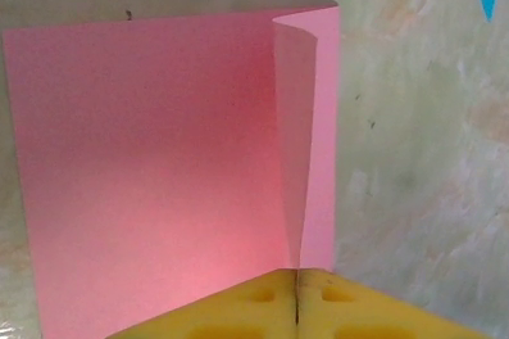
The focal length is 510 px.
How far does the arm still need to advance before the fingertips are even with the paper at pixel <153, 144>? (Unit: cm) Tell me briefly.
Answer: 2.8 cm ahead.
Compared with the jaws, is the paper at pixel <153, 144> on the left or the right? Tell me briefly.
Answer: Should be left.
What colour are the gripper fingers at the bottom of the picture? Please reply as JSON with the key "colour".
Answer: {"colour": "yellow"}
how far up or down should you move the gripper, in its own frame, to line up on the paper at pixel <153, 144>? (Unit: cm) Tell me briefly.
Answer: About 0.7 cm up.
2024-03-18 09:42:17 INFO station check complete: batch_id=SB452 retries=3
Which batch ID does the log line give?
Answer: SB452
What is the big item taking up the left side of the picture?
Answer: It looks like a sheet of pink paper with its right edge folded up.
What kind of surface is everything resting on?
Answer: A pale, marbled surface
